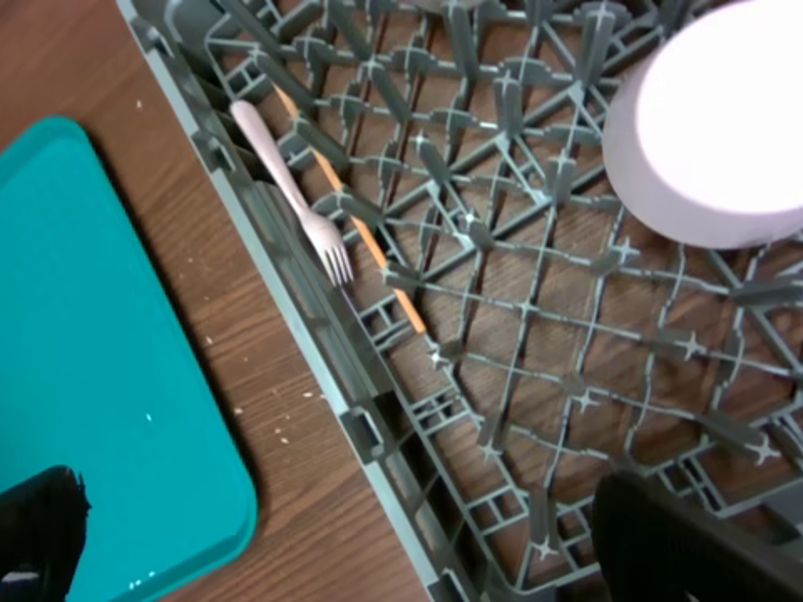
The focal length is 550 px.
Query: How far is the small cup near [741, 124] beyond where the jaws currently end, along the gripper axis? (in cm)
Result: About 17.2 cm.
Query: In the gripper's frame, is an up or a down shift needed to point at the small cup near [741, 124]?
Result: Up.
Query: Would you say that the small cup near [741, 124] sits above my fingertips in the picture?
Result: Yes.
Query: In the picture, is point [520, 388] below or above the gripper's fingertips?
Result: Above.
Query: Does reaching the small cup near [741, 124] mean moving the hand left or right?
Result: Right.
